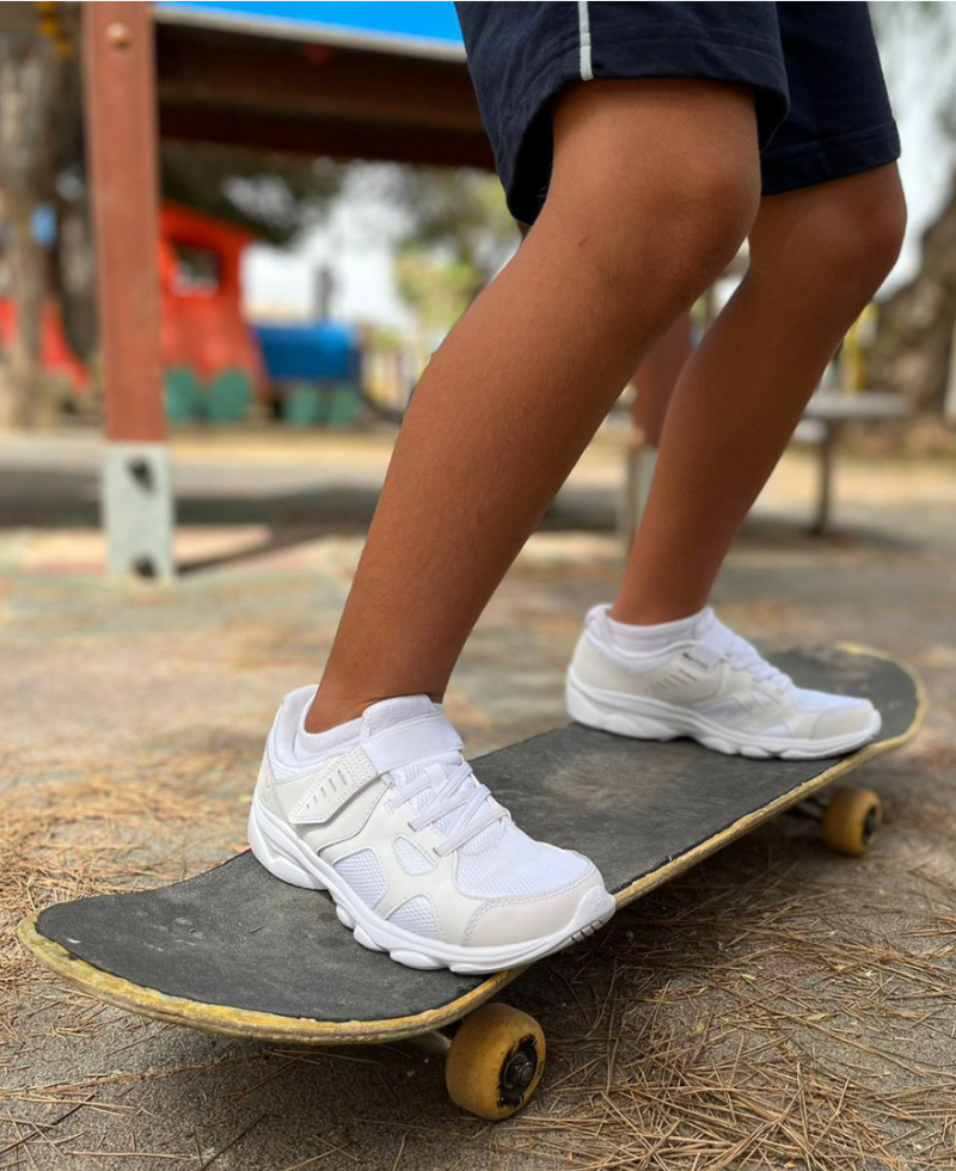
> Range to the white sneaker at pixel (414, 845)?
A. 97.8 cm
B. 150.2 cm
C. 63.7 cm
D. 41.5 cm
A.
